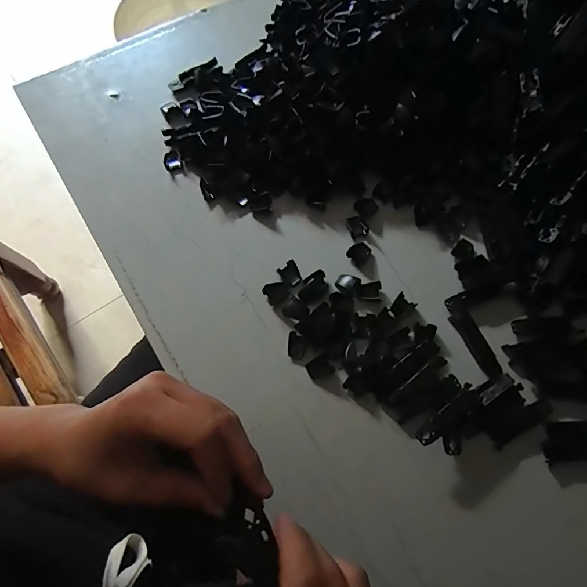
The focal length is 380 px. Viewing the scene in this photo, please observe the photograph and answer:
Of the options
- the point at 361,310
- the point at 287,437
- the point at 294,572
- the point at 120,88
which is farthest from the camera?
the point at 120,88

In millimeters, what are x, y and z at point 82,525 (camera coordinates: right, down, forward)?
(-215, 237, 391)

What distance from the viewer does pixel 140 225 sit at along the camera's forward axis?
0.388 meters

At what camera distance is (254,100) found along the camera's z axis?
405mm

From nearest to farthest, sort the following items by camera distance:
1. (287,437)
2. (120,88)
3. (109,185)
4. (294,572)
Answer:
(294,572), (287,437), (109,185), (120,88)

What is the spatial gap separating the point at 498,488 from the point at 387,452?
97mm

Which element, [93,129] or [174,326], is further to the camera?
[93,129]

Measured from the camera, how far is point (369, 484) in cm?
31.7

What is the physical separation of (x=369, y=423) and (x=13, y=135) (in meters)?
1.284

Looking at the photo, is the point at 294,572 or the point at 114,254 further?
the point at 114,254

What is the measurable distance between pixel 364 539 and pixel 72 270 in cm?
98.7

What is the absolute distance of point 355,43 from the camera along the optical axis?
1.227 feet

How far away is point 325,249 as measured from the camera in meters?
0.385

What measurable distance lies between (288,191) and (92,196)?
202mm

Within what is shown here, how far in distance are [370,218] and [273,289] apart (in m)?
0.126

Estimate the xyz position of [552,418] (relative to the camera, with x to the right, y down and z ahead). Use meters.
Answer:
(0.226, 0.109, 0.335)

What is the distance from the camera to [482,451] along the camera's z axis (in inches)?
12.87

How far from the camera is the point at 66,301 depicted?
919 millimetres

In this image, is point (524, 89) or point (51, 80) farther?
point (51, 80)

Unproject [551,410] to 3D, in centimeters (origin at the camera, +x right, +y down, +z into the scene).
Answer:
(22.8, 10.3, 33.8)

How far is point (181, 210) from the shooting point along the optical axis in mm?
396

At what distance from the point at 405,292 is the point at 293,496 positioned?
206 millimetres

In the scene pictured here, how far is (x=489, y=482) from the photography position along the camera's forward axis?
0.323 m
